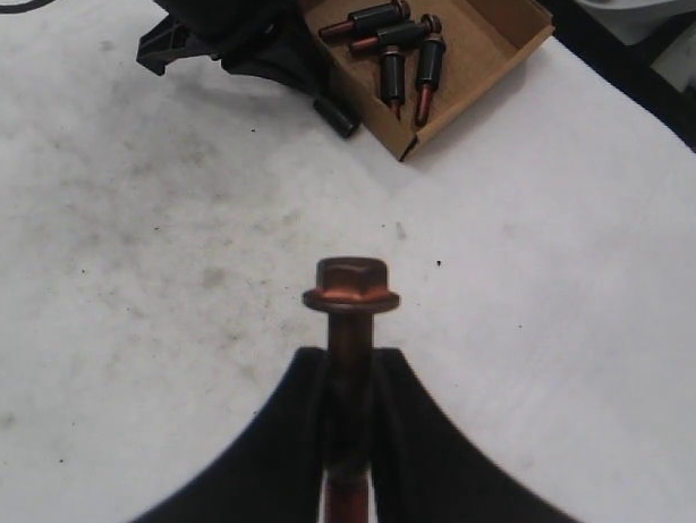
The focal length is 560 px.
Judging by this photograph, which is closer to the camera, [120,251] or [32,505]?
[32,505]

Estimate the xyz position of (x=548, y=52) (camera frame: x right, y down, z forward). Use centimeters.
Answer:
(16.6, -17.3, 45.6)

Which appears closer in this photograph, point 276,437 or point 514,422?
point 276,437

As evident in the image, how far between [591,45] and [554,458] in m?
0.331

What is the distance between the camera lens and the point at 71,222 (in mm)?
359

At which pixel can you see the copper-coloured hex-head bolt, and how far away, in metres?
[350, 292], 0.107 metres

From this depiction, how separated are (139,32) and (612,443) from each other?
435mm

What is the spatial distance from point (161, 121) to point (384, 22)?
182 mm

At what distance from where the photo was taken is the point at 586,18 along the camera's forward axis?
0.473 m

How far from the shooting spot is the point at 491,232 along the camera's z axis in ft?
1.326

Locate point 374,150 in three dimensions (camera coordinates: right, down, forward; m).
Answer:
(0.020, -0.082, 0.407)

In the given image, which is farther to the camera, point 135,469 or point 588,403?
point 588,403

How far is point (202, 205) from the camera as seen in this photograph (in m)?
0.375

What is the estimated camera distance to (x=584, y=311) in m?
0.399

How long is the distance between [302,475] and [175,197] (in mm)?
327

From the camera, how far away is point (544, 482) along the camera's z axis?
1.193ft

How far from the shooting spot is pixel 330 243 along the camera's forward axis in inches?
15.08

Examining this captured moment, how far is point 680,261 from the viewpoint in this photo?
42.2cm
